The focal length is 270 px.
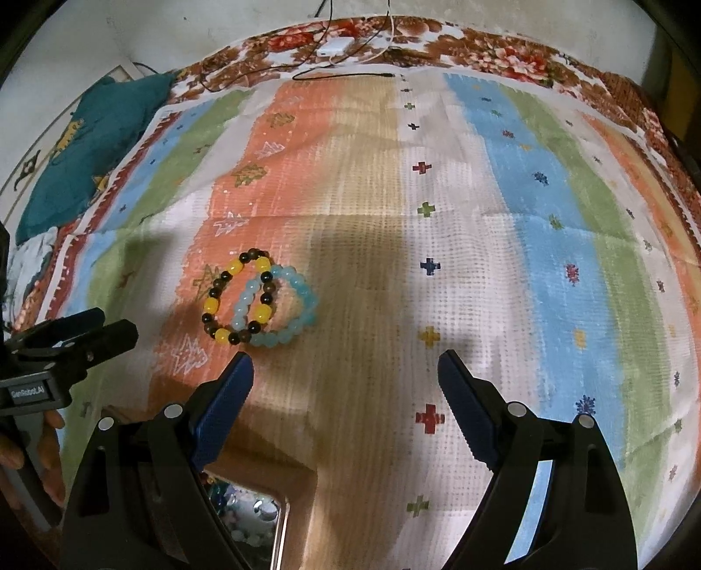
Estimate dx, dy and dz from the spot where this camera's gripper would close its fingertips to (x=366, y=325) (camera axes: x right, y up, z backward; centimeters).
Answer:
(1.1, 1.0, -6.2)

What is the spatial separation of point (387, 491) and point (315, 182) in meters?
0.277

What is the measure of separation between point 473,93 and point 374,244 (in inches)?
15.20

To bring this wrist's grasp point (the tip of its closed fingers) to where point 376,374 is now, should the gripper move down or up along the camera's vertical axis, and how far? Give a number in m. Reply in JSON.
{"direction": "down", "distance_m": 0.022}

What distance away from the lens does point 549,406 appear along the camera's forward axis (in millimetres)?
141

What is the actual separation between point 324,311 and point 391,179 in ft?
0.490

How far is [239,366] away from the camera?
3.82 inches

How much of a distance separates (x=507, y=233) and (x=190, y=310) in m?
0.291

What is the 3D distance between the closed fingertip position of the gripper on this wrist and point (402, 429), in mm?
66

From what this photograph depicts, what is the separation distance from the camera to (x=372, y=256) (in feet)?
0.708

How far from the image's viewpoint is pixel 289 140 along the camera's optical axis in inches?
12.39

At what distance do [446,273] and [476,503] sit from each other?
17.1cm

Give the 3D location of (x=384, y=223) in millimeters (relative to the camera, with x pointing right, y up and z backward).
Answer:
(30, 55, -230)

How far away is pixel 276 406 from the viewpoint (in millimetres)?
171

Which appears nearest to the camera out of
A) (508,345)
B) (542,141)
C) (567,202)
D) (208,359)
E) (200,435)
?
(200,435)

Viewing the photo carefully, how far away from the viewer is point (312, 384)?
0.176 meters

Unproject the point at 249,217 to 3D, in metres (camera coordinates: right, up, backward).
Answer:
(-0.102, 0.072, -0.258)

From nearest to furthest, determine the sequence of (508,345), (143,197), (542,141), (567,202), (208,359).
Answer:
(508,345) < (208,359) < (567,202) < (542,141) < (143,197)

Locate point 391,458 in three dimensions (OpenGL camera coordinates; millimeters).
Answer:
(26, -107, -143)

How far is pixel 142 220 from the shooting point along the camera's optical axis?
0.862ft

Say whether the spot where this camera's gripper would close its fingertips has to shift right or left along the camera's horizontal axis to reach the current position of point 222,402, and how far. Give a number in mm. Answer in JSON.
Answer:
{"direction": "left", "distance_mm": 45}

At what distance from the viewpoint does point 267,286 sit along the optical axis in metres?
0.200

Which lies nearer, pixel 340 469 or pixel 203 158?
pixel 340 469

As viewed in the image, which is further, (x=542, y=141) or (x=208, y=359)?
(x=542, y=141)

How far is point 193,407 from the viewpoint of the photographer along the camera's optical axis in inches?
2.78

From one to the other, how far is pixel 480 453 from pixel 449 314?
0.417 ft

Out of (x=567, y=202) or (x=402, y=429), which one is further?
(x=567, y=202)
